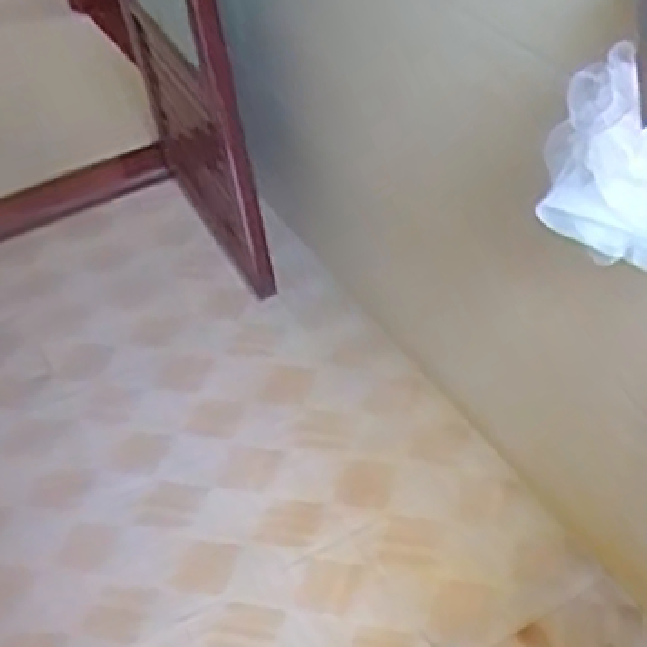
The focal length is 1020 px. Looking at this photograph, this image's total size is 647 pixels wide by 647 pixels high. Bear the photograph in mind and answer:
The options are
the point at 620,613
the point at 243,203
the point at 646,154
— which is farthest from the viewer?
the point at 243,203

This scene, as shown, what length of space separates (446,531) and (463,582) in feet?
0.331

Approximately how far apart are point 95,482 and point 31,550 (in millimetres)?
161

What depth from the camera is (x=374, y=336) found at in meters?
2.000

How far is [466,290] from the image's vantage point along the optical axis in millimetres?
1893

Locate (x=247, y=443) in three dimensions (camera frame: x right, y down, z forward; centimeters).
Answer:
(-13.4, 21.3, 182.6)

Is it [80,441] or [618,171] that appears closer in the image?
[618,171]

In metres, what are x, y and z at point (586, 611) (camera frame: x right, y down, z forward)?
(0.399, 0.439, 1.507)

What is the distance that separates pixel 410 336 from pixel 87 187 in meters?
0.987

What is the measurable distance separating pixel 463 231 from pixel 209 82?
624mm

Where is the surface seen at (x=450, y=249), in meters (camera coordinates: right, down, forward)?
(0.238, -0.139, 1.913)

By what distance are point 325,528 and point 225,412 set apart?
0.330m

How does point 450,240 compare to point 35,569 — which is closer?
point 35,569

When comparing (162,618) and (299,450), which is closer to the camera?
(162,618)

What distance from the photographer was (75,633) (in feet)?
5.323

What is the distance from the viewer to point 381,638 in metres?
1.535

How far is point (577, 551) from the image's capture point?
5.241ft

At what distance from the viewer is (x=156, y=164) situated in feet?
8.694

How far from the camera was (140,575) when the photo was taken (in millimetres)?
1644

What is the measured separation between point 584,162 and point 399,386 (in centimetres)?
102.5

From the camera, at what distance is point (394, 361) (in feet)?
6.312

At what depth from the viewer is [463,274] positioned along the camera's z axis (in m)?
1.898

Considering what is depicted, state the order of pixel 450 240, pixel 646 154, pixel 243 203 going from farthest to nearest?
pixel 243 203, pixel 450 240, pixel 646 154
